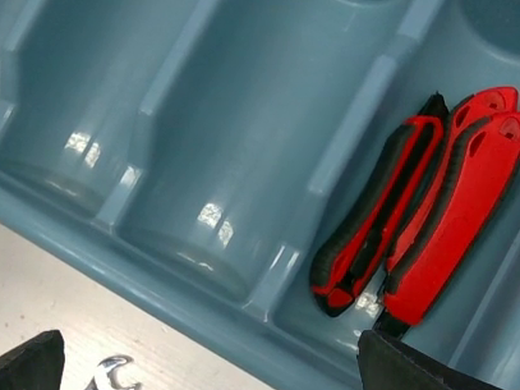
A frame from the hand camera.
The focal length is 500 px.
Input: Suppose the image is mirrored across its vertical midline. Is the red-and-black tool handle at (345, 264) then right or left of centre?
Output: Left
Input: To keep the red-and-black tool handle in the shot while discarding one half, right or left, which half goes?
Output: Left
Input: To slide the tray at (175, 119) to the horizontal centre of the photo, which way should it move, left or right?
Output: Right
